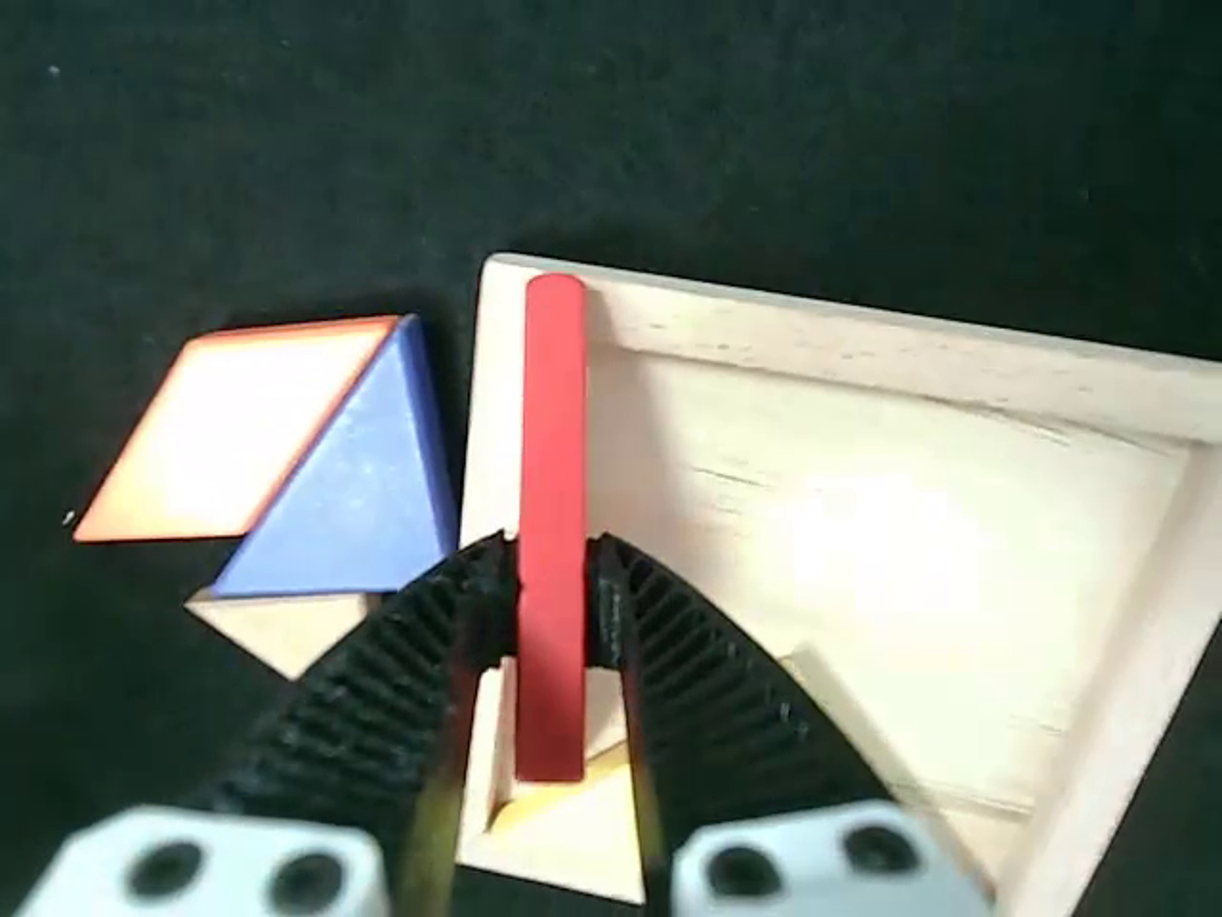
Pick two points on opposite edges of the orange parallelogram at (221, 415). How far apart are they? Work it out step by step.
True size ~ 2.6 cm
Edges: (167, 376), (293, 468)
Size in pixels = sqrt((293 - 167)**2 + (468 - 376)**2) = 156 px
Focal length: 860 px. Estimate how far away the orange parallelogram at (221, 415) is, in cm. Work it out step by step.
Depth = focal length * true size / size in pixels = 860 * 2.6 / 156 = 14.3 cm
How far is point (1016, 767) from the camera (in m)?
0.159
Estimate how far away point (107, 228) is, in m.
0.147
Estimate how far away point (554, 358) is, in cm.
12.7
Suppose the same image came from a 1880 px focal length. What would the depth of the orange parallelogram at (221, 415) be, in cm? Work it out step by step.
Depth = focal length * true size / size in pixels = 1880 * 2.6 / 156 = 31.3 cm
